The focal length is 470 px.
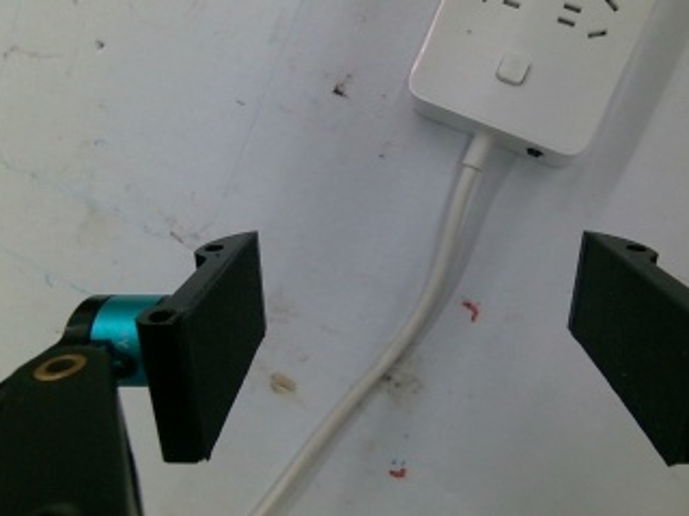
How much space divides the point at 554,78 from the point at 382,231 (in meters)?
0.11

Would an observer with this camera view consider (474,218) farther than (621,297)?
Yes

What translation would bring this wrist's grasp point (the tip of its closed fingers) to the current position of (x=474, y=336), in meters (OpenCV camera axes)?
(0.050, 0.033, 0.124)

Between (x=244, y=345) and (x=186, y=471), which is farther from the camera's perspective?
(x=186, y=471)

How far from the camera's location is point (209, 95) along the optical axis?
0.27 metres

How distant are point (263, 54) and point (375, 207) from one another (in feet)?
0.35

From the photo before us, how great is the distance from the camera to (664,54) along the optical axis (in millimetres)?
211

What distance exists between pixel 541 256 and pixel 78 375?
210mm

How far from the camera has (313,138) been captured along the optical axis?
0.26 m

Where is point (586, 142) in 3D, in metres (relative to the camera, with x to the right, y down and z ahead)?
(0.105, -0.050, 0.195)

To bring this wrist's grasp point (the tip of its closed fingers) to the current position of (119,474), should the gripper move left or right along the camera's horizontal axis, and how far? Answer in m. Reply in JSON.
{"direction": "left", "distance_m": 0.041}

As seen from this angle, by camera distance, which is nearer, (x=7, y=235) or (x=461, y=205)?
(x=461, y=205)

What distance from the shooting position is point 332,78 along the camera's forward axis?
25.3 centimetres

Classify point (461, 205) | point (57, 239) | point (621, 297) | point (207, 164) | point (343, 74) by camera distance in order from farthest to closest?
point (57, 239) > point (207, 164) > point (343, 74) > point (461, 205) > point (621, 297)

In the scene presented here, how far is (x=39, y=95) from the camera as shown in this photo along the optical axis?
0.994ft

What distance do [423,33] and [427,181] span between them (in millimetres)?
78

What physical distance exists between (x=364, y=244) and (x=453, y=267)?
0.158 feet

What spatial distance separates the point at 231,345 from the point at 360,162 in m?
0.17

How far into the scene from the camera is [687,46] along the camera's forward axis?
0.21m

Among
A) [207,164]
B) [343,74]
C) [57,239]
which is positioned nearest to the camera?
[343,74]

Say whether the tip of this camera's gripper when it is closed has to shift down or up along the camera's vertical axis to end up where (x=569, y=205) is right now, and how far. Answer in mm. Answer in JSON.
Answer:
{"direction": "up", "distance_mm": 34}

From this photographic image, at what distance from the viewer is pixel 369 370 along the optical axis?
0.25 meters

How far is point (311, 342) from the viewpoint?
260 mm

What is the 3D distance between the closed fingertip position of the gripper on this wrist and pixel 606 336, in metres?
0.04

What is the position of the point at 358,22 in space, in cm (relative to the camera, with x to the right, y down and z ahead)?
(0.8, -12.6, 24.9)

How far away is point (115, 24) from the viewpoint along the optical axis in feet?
0.94

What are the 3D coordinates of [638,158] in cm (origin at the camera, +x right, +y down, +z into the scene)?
(14.2, -4.8, 21.5)
